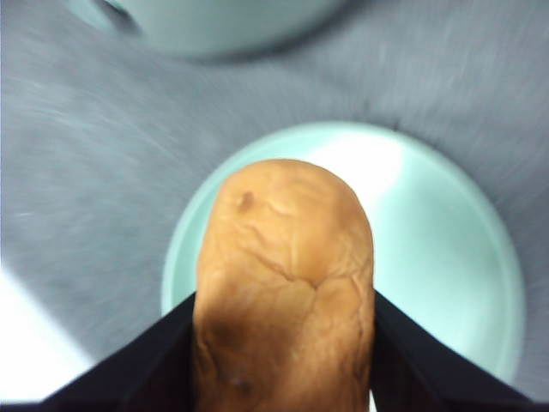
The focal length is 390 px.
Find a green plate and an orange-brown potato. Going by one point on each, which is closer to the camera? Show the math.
Green plate: pixel (447, 268), depth ≈ 22.8 cm
Orange-brown potato: pixel (283, 321), depth ≈ 9.2 cm
Compare the depths: 9.2 < 22.8
Answer: orange-brown potato
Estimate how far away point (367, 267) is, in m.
0.103
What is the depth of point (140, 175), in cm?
28.2
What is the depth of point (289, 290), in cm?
9.4
